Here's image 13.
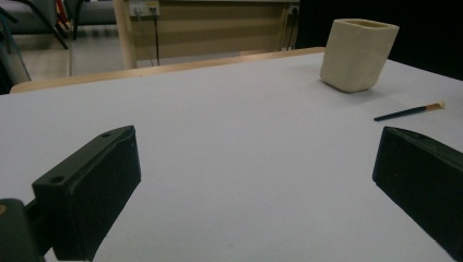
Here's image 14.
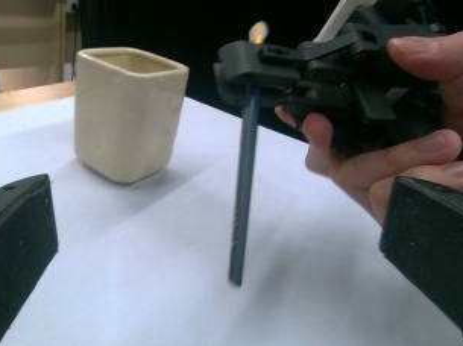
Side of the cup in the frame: left.
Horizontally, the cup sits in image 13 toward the right.
